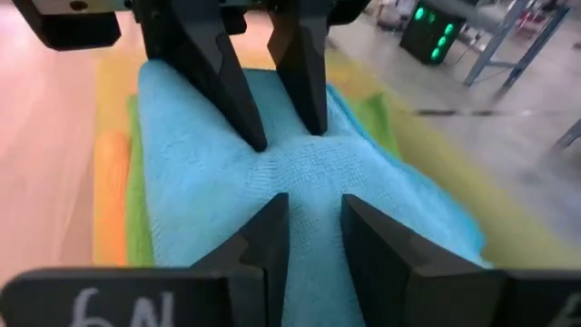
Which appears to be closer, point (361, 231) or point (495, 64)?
point (361, 231)

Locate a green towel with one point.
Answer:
(137, 228)

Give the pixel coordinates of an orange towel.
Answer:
(110,194)

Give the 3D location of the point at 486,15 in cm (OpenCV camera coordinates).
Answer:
(153.0, -112.8, 223.8)

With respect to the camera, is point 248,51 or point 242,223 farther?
point 248,51

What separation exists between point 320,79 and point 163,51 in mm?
77

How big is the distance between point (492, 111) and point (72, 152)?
2704 millimetres

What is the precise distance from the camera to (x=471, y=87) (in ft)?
8.223

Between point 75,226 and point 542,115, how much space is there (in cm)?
313.8

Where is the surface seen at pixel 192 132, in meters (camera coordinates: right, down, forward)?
(-0.038, -0.013, 0.121)

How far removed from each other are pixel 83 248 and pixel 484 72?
3.486 meters

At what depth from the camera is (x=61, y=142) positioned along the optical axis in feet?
0.685

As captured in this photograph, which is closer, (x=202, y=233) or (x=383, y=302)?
(x=383, y=302)

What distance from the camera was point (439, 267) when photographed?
5.9cm

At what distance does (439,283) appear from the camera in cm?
5.0

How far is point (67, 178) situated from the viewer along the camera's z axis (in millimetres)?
187

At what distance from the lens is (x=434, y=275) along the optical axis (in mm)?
54

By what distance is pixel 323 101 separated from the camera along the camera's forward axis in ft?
0.447

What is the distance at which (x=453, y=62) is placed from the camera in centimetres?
286.4
